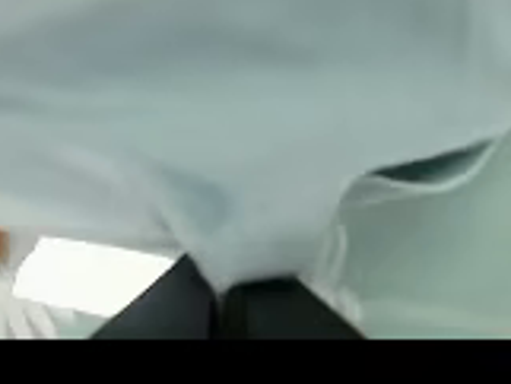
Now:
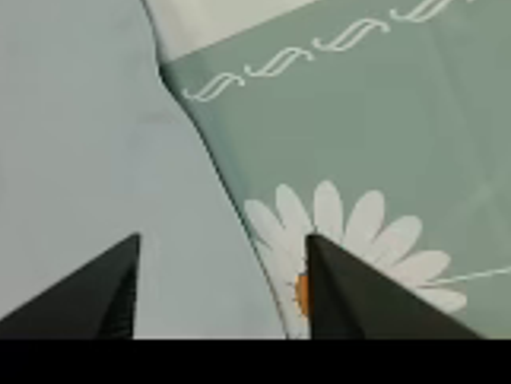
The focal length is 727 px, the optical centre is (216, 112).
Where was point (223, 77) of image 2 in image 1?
out of view
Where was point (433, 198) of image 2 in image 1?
out of view
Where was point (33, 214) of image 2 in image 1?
[183, 49]
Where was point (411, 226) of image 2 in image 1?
out of view
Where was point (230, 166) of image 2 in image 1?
out of view
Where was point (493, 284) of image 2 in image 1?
out of view
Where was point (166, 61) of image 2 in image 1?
out of view
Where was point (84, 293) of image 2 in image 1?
on the gripper
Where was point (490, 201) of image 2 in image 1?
out of view
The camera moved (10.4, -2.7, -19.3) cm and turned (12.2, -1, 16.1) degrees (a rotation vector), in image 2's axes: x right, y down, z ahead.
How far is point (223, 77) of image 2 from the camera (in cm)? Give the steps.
Same point in image 1: out of view, so can't triangulate
Depth ~ 35.0 cm
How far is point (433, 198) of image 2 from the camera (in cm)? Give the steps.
Same point in image 1: out of view, so can't triangulate
Depth ~ 33.0 cm
